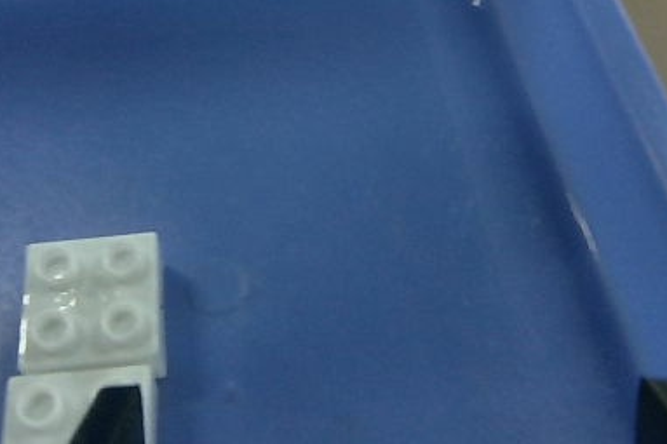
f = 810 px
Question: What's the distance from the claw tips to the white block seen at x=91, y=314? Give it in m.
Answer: 0.077 m

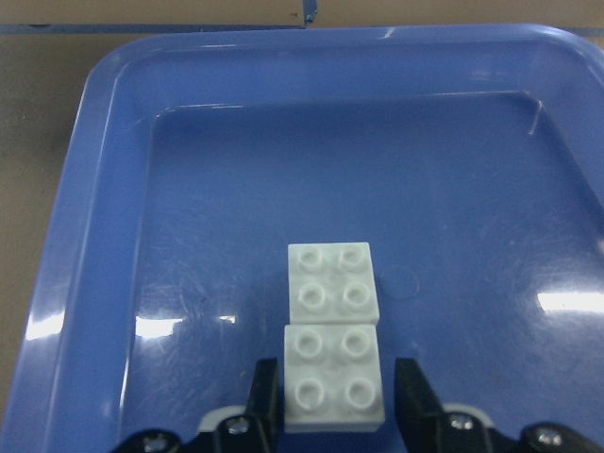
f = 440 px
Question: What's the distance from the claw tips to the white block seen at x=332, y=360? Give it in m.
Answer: 0.019 m

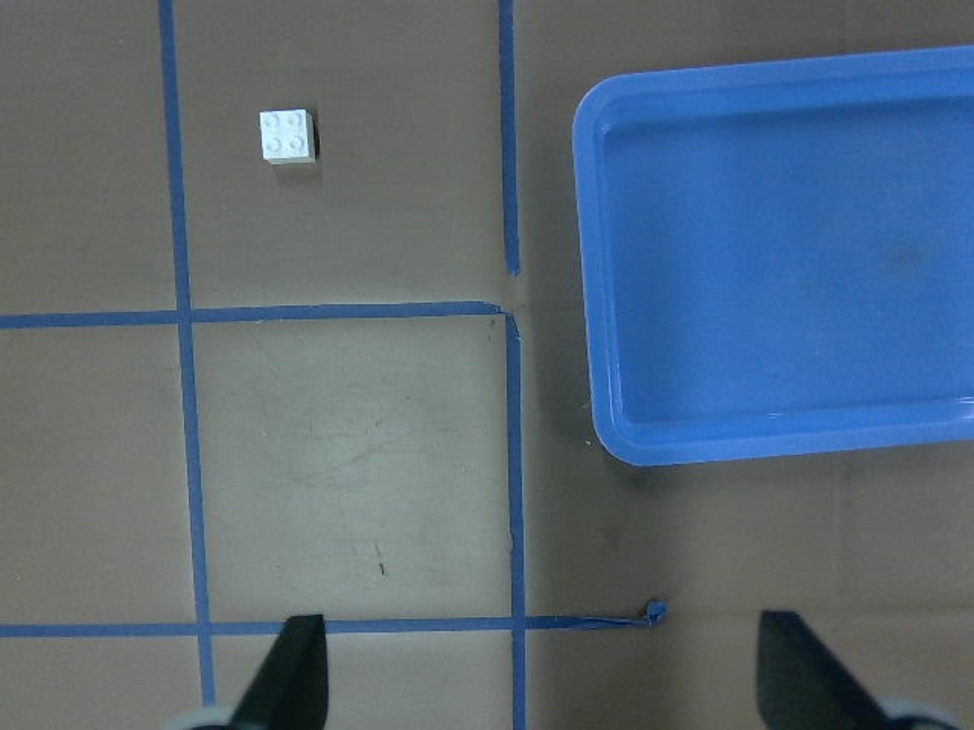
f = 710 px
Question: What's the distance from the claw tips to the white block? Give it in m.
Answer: 0.428 m

